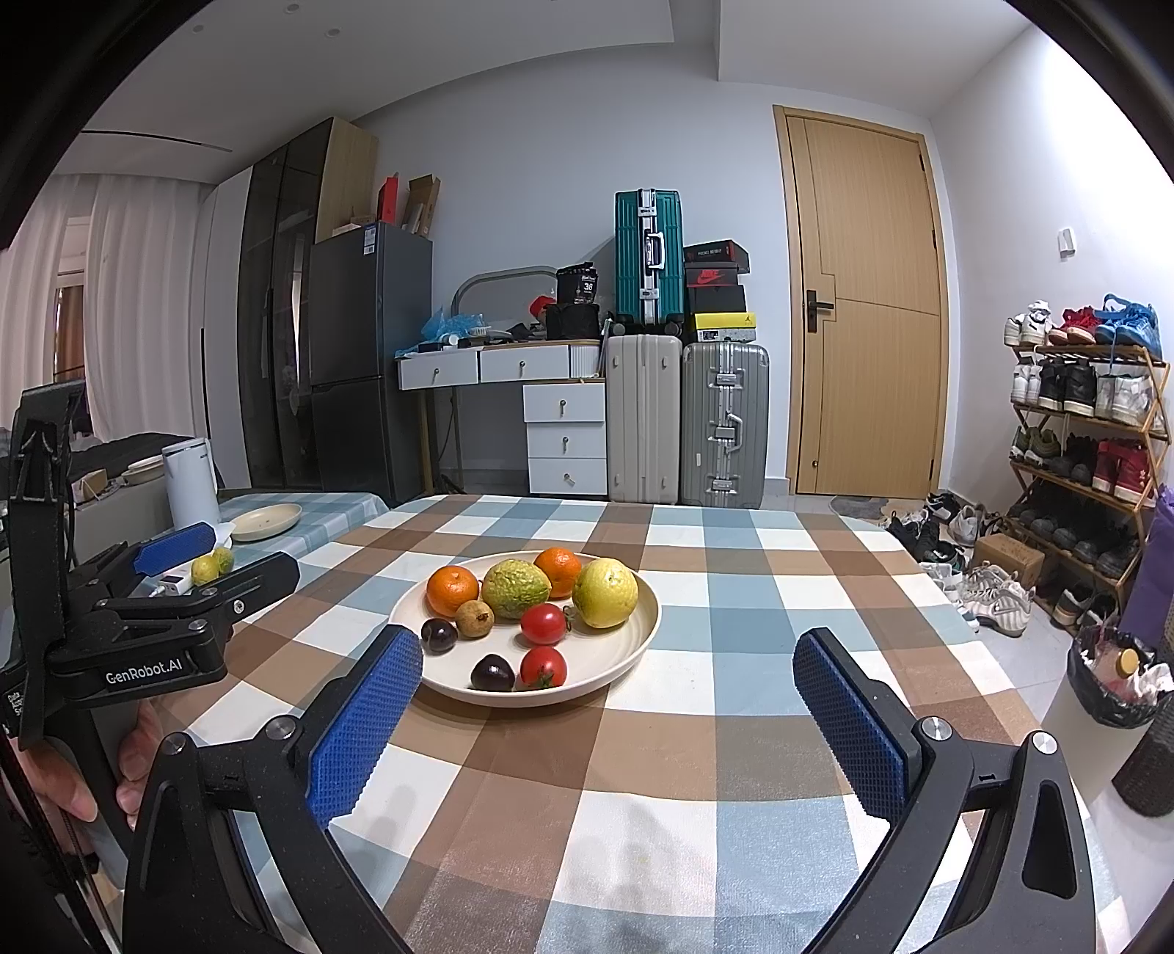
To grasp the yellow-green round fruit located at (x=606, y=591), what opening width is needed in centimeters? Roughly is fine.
Approximately 5 centimeters.
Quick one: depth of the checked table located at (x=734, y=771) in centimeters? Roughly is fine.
20 centimeters.
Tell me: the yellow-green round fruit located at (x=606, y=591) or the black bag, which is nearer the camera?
The yellow-green round fruit is closest.
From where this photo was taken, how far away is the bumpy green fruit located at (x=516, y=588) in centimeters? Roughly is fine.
Approximately 32 centimeters.
